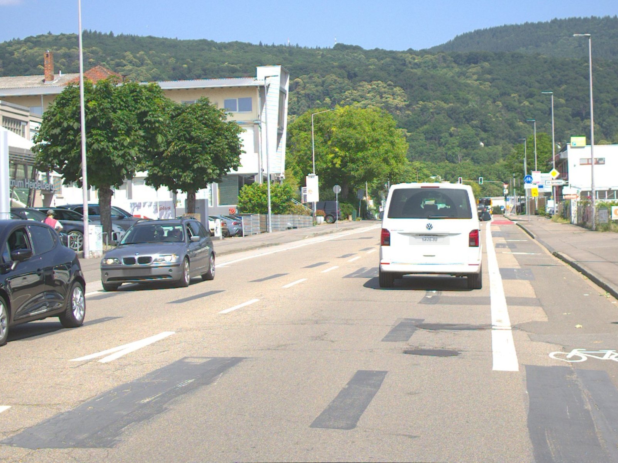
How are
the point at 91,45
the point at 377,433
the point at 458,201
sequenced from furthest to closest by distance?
the point at 91,45 > the point at 458,201 > the point at 377,433

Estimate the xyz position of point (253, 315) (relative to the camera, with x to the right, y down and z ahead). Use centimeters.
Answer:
(-78, 118, 1885)

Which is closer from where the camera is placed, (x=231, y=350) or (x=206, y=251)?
(x=231, y=350)

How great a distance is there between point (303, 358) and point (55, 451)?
538cm

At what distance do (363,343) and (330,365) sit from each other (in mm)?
2231

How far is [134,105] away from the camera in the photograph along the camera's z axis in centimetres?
4789

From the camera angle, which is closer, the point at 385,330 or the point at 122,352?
the point at 122,352

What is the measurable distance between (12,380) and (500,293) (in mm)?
13019

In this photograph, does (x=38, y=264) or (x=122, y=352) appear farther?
(x=38, y=264)

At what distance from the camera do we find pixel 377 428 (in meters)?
9.35

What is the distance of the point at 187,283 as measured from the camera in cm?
2830

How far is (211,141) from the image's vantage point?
6104 centimetres

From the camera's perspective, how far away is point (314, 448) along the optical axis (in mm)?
8593

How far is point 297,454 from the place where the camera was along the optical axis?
835 centimetres

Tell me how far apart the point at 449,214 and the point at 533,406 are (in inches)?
510

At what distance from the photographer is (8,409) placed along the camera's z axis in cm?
1018

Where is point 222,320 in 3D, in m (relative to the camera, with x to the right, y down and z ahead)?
(-1.17, 1.20, 17.90)

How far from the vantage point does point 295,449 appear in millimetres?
8651

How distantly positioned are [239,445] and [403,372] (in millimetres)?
4073

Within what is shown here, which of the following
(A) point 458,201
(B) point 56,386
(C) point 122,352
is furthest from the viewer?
(A) point 458,201

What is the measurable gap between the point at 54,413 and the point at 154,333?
240 inches

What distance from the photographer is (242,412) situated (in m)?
10.0

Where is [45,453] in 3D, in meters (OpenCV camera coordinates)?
(-1.66, 1.39, 8.35)
